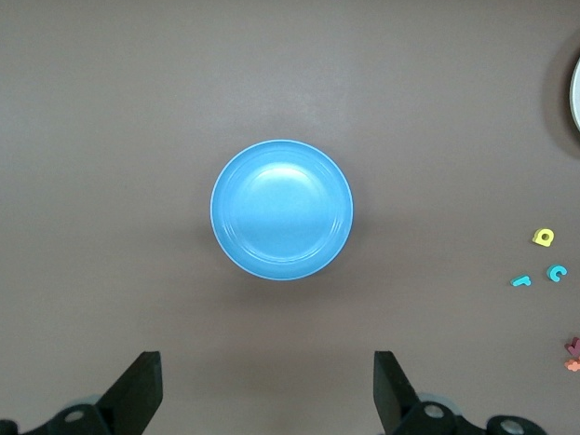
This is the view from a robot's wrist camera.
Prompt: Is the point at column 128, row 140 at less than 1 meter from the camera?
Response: Yes.

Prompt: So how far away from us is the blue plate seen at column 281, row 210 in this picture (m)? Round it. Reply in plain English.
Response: Relative to the camera, the blue plate seen at column 281, row 210 sits at a depth of 0.52 meters.

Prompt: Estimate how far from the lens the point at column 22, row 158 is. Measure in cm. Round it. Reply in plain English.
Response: The z-distance from the camera to the point at column 22, row 158 is 51 centimeters.

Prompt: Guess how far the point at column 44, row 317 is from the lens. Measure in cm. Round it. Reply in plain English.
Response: The estimated depth of the point at column 44, row 317 from the camera is 55 centimeters.

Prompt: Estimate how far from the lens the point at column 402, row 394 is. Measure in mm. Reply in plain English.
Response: The point at column 402, row 394 has a depth from the camera of 115 millimeters.

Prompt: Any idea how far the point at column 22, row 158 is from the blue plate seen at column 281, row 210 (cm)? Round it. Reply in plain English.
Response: The distance separating the point at column 22, row 158 and the blue plate seen at column 281, row 210 is roughly 37 centimeters.

